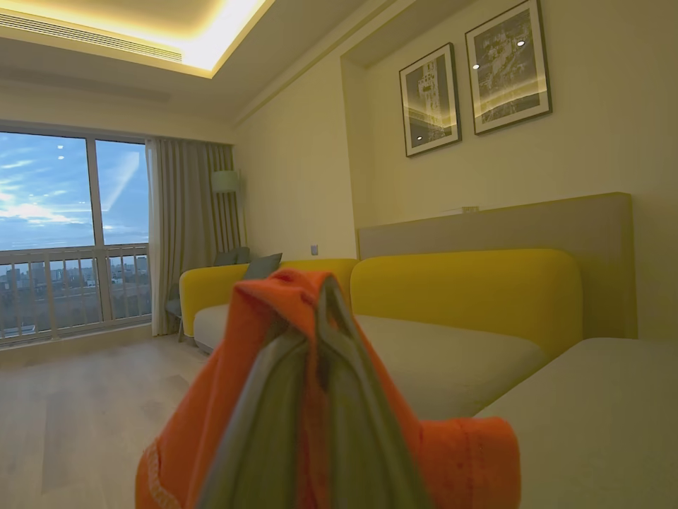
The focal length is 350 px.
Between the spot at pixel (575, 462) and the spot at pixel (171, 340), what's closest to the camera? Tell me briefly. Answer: Going with the spot at pixel (575, 462).
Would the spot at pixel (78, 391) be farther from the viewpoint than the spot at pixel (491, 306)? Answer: yes
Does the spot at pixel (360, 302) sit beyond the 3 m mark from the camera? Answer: no
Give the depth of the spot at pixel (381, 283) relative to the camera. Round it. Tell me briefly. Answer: It's 2.0 m away.
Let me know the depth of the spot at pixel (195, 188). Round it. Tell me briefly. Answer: I'd estimate 3.9 m.
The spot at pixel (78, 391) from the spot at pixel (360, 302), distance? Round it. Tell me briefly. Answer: roughly 1.9 m
